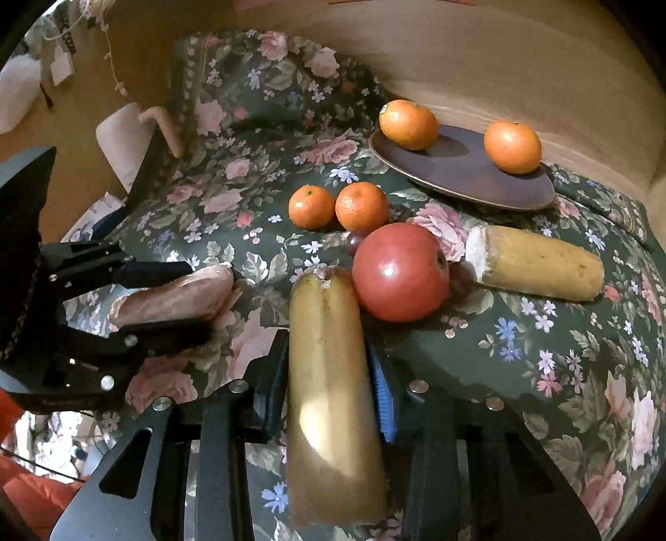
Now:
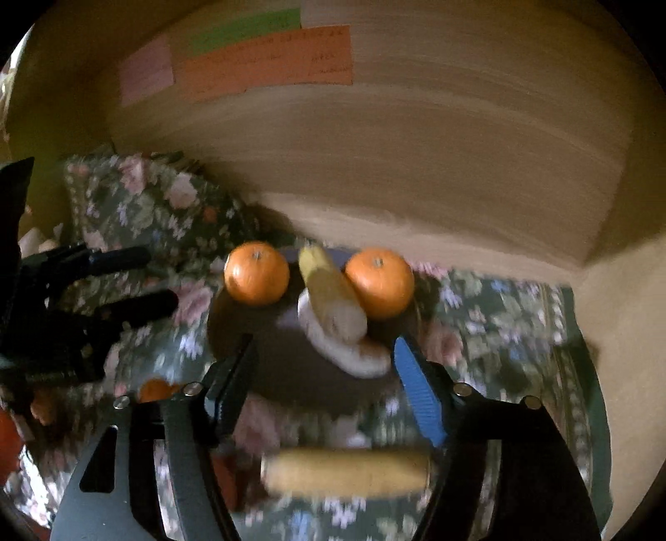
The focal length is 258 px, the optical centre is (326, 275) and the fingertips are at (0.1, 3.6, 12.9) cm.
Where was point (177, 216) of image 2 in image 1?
[318, 82]
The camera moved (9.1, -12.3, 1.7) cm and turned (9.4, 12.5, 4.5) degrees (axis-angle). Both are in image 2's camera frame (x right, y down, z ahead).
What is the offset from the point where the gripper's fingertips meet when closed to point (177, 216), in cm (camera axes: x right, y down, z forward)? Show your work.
Match in image 1: (318, 82)
Lens distortion: too large to triangulate
Estimated depth ≈ 26.3 cm
Right of the camera ≈ -17.6 cm
Down from the camera ≈ -7.0 cm
From the fingertips = (right, down, depth) - fingertips = (-17.6, -7.0, 26.3) - (0.1, 3.6, 12.9) = (-17.7, -10.6, 13.4) cm
Between the fingers? no
